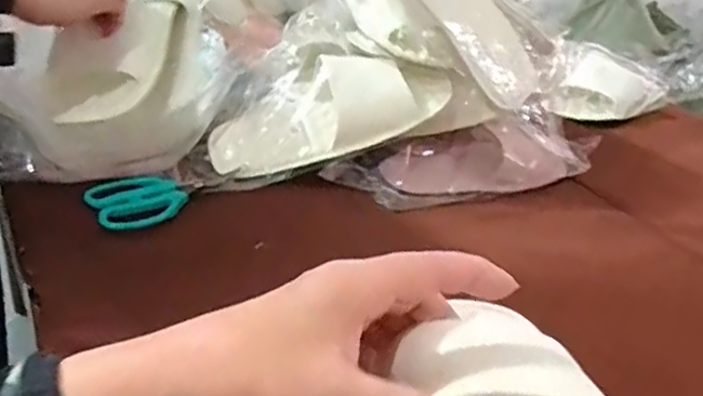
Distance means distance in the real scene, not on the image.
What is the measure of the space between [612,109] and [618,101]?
14 mm

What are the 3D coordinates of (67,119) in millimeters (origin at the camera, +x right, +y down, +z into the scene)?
(-270, -75, 636)

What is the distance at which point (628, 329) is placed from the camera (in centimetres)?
59.9

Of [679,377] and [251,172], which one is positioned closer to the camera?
[679,377]

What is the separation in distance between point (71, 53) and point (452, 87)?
39.0cm

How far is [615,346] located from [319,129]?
1.190 feet

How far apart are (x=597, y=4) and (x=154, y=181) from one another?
1.486m

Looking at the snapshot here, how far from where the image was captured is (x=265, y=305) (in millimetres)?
254

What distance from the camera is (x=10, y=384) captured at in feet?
0.827

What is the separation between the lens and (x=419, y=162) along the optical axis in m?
0.730

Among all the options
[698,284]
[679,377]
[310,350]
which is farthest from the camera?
[698,284]

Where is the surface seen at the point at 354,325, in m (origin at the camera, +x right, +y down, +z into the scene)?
(0.001, 0.048, 0.253)

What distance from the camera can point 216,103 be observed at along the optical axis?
2.394 ft

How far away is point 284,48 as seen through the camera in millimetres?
799

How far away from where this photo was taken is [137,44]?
0.692 metres

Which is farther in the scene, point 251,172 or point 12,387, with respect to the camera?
point 251,172

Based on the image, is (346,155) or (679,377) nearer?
(679,377)

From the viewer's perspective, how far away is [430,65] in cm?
73.9

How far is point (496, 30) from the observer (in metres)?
0.787

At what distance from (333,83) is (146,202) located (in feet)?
0.742

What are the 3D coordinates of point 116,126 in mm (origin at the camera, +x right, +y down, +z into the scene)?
(-235, -72, 670)

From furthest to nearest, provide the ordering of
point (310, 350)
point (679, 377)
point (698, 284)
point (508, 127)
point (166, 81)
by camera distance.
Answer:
point (508, 127), point (166, 81), point (698, 284), point (679, 377), point (310, 350)

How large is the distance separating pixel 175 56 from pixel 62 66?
130 millimetres
